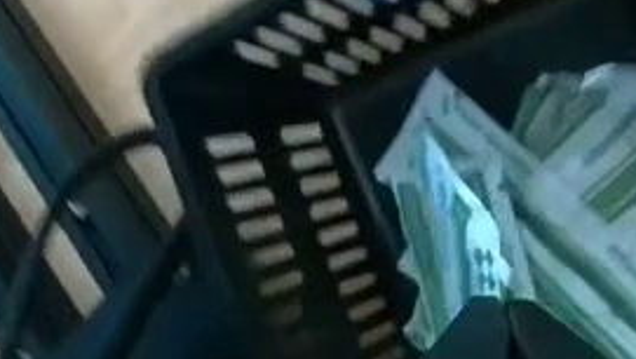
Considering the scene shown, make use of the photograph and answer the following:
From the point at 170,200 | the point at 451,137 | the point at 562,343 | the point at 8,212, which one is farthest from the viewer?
the point at 8,212

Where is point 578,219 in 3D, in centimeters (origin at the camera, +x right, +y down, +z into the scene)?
(5.6, 0.9, 15.8)

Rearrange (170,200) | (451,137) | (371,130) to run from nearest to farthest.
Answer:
(451,137)
(371,130)
(170,200)

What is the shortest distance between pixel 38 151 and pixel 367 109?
0.385 ft

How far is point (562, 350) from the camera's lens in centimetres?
8.3

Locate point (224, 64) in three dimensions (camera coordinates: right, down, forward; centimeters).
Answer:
(-2.1, -2.7, 18.3)

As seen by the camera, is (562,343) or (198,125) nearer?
(562,343)

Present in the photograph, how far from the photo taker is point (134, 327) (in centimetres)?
21.0

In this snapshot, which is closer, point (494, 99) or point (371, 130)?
point (494, 99)

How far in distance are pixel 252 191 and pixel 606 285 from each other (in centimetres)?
8.9

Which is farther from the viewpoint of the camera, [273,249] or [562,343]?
[273,249]

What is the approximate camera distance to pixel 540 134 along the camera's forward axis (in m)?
0.17

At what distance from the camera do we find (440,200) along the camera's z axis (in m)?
0.18

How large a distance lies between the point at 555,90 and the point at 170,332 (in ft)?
0.39

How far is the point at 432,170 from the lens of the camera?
18.4 centimetres

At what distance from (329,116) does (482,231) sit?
64 millimetres

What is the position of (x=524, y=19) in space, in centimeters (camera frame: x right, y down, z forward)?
(5.2, -4.0, 18.5)

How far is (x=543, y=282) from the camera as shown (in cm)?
16.0

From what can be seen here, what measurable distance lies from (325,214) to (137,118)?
0.09 metres

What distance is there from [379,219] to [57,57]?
0.13 meters

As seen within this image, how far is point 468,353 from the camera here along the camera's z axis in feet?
0.27

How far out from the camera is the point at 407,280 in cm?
20.7

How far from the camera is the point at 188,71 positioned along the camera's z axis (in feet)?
0.59
